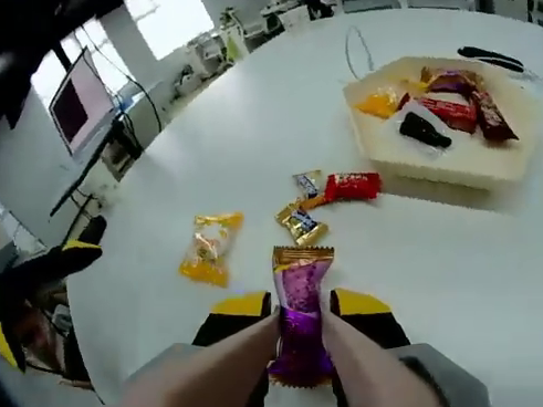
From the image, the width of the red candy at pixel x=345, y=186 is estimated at 0.8 in.
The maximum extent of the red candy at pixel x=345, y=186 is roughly 1.8 in.
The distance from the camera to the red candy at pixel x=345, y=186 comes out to 7.1 in.
